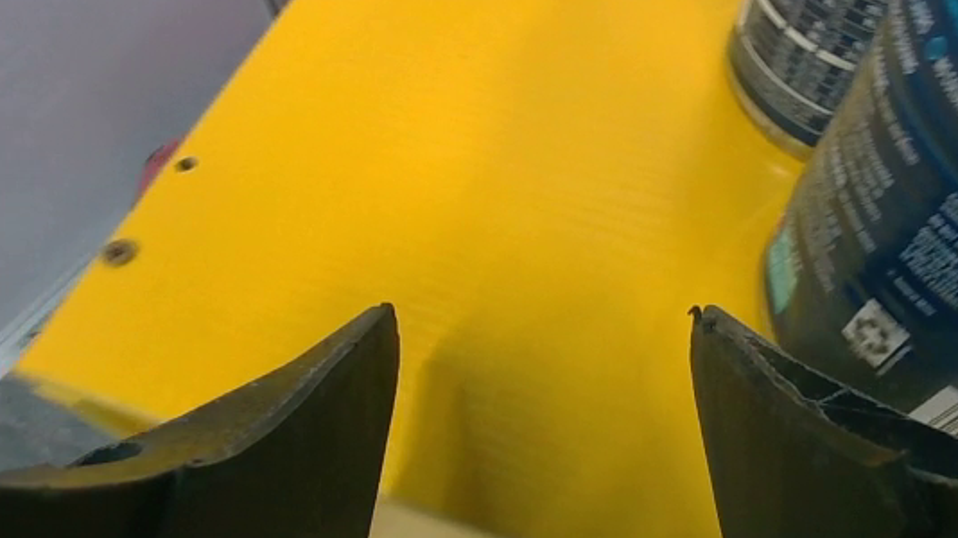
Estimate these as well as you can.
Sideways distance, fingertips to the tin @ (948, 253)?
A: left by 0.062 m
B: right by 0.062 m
B: right by 0.062 m

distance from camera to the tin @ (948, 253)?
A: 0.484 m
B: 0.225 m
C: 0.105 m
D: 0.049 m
C: 0.105 m

